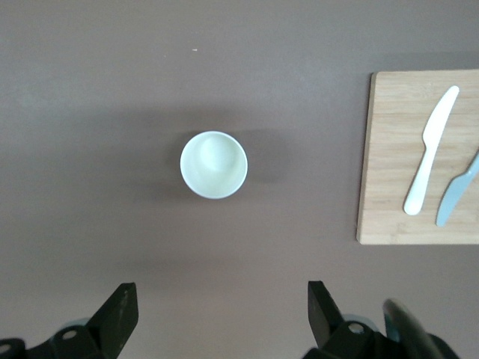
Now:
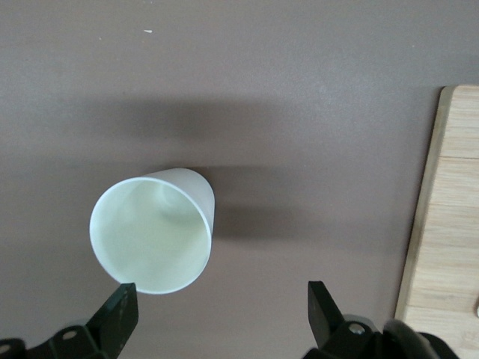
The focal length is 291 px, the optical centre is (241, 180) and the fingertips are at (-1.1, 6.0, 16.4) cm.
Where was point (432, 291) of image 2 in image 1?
[377, 198]
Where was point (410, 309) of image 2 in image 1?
[365, 211]
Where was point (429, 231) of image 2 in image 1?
[371, 160]
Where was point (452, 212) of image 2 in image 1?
[383, 147]
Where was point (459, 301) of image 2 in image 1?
[393, 203]
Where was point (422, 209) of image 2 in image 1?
[366, 147]
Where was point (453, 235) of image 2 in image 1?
[386, 161]
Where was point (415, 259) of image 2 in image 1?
[365, 180]
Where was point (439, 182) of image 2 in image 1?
[374, 129]
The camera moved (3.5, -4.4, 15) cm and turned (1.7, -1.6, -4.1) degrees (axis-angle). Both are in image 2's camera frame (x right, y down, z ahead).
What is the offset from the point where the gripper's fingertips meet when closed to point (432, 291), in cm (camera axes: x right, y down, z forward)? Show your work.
In image 1: (377, 198)
Lens distortion: small
With the camera's turn undone = (377, 198) rotated by (-1.7, 1.6, 4.1) degrees = (385, 217)
Shift in y = 217 - 291 = -74 px
Pixels from centre = 217 - 180 = 37 px
Depth = (focal length · move down - pixels from centre · move ahead) / shift = (291 · (-4.4) - 37 · 15) / (-74) = (-1280.4 - 555) / (-74) = -1835.4 / (-74) = 24.8 cm
Right of the camera ≈ 16.5 cm
Down from the camera ≈ 9.6 cm
Offset = (right, down, depth) - fingertips = (16.5, 9.6, 24.8) - (-1.1, 6.0, 16.4) = (17.6, 3.6, 8.4) cm
Between the fingers? no
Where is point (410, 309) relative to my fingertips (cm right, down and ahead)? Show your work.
In image 1: (365, 211)
Lens distortion: small
With the camera's turn undone = (365, 211) rotated by (-1.7, 1.6, 4.1) degrees = (372, 229)
Shift in y = 229 - 309 = -80 px
Pixels from centre = 229 - 180 = 49 px
Depth = (focal length · move down - pixels from centre · move ahead) / shift = (291 · (-4.4) - 49 · 15) / (-80) = (-1280.4 - 735) / (-80) = -2015.4 / (-80) = 25.2 cm
Right of the camera ≈ 14.9 cm
Down from the camera ≈ 11.3 cm
Offset = (right, down, depth) - fingertips = (14.9, 11.3, 25.2) - (-1.1, 6.0, 16.4) = (16.0, 5.3, 8.8) cm
Between the fingers? no
